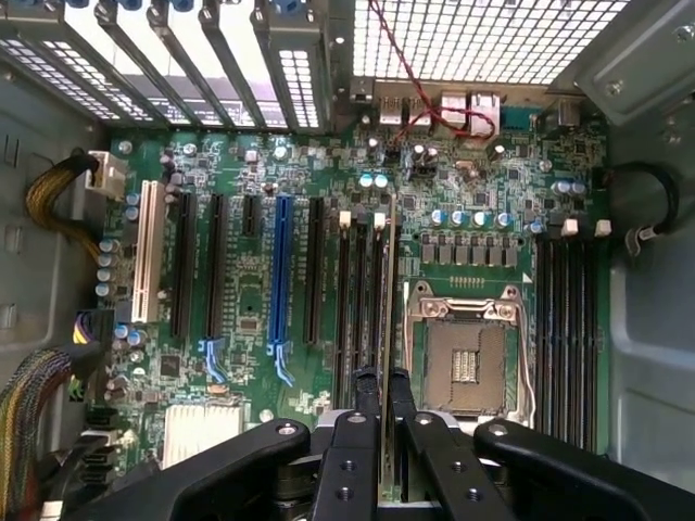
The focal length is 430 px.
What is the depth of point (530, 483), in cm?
9.4
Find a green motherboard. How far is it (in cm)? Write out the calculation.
Location: (471, 214)
Endpoints: (100, 301), (535, 292)
Span in the image = √((535 − 100)² + (301 − 292)²) = 435 px
Physical span ≈ 27.2 cm
Depth = focal length × physical span ÷ span in the image = 430 × 27.2 ÷ 435 = 26.9 cm
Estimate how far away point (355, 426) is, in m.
0.11
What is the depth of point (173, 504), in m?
0.07
